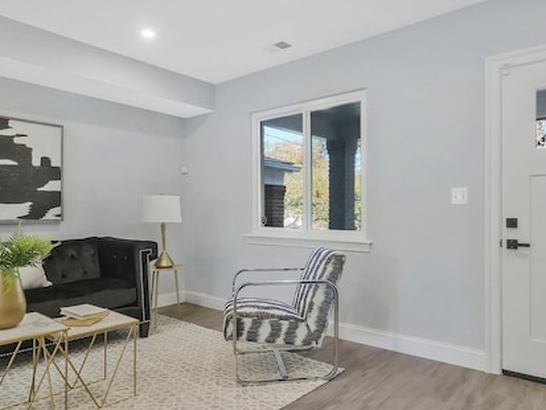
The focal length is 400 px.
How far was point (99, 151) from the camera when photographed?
173 inches

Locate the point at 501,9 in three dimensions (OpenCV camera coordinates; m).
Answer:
(1.57, -1.33, 2.69)

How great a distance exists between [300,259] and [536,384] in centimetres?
210

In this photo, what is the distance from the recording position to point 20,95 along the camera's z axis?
386 cm

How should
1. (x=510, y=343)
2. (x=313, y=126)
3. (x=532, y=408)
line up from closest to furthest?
(x=532, y=408), (x=510, y=343), (x=313, y=126)

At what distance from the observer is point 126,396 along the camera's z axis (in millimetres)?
2446

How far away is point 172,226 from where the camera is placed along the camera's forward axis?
498 centimetres

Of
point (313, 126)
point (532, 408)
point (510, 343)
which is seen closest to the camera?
point (532, 408)

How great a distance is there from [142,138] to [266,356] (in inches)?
116

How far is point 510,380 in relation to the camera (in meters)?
2.51

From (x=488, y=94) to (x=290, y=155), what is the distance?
1928mm

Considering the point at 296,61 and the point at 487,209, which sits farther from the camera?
the point at 296,61

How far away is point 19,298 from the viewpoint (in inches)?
84.5

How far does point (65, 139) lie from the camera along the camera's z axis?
4143 mm

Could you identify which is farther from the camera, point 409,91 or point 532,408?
point 409,91

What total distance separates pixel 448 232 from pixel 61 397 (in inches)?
110

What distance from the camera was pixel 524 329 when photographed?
99.4 inches

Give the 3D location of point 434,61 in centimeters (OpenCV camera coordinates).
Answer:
(123, -108, 299)

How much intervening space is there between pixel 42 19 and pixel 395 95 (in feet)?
9.15

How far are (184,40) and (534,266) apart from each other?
10.6 feet

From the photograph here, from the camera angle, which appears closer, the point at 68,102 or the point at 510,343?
the point at 510,343

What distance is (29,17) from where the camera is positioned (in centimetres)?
318

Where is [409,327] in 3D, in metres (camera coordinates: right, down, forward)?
(1.09, 0.97, 3.05)
